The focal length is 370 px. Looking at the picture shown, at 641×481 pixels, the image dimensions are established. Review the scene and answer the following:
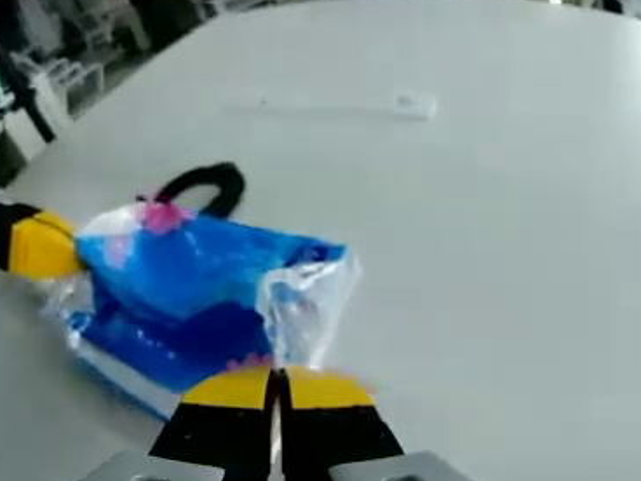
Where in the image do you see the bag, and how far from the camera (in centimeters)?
[202,295], 14.9 centimeters

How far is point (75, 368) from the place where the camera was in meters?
0.256

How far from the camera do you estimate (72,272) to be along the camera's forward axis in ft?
0.512

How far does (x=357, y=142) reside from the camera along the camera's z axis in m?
0.387

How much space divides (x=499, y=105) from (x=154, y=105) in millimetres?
566

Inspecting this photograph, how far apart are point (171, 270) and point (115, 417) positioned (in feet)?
0.512

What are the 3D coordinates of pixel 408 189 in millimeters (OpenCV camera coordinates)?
(80, -45, 326)

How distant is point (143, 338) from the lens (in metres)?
0.150

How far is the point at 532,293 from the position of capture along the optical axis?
23.4 cm

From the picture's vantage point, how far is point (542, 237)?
0.260 m

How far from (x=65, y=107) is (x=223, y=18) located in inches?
57.23

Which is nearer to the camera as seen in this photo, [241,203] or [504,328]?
[504,328]

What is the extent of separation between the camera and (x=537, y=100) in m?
0.378

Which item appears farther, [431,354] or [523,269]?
[523,269]

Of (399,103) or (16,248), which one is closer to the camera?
(16,248)

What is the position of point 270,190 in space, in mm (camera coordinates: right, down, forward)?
(-49, -49, 360)

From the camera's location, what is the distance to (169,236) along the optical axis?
18.4 centimetres

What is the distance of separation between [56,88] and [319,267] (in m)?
2.405
